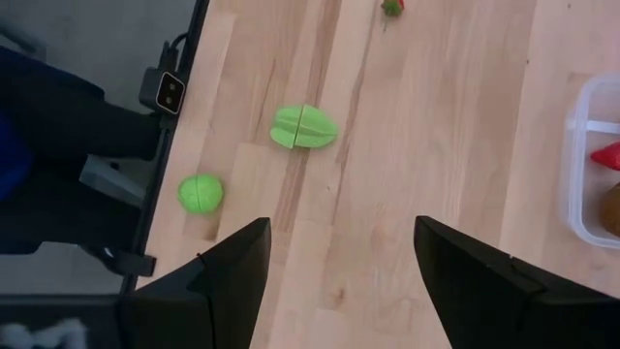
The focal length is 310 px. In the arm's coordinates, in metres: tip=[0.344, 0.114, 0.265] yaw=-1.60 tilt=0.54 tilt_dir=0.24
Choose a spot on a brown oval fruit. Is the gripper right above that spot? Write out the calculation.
Brown oval fruit: pixel (610, 200)
Going straight down, the gripper lands at: (354, 227)
Gap right in the image: about 0.259 m
Gap up in the image: about 0.027 m
Image right, in the arm's axes = (cos(yaw), sin(yaw)) = (cos(-1.60), sin(-1.60)) = (-0.029, -1.000)
Image up, in the arm's axes = (-sin(yaw), cos(yaw)) = (1.000, -0.029)
Move = gap right * image right + gap up * image up = 0.259 * (-0.029, -1.000) + 0.027 * (1.000, -0.029) = (0.019, -0.260) m
Goal = tip + move = (0.344, 0.114) + (0.019, -0.260) = (0.363, -0.146) m
Length of the move = sqrt(0.019^2 + (-0.260)^2) = 0.261 m
Lined up (within 0.02 m)? 0.261 >= 0.02, so no
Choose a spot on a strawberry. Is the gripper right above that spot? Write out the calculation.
Strawberry: pixel (605, 156)
Going straight down, the gripper lands at: (354, 227)
Gap right in the image: about 0.268 m
Gap up in the image: about 0.074 m
Image right, in the arm's axes = (cos(yaw), sin(yaw)) = (cos(-1.60), sin(-1.60)) = (-0.029, -1.000)
Image up, in the arm's axes = (-sin(yaw), cos(yaw)) = (1.000, -0.029)
Move = gap right * image right + gap up * image up = 0.268 * (-0.029, -1.000) + 0.074 * (1.000, -0.029) = (0.066, -0.270) m
Goal = tip + move = (0.344, 0.114) + (0.066, -0.270) = (0.410, -0.156) m
Length of the move = sqrt(0.066^2 + (-0.270)^2) = 0.278 m
Lined up (within 0.02 m)? 0.278 >= 0.02, so no
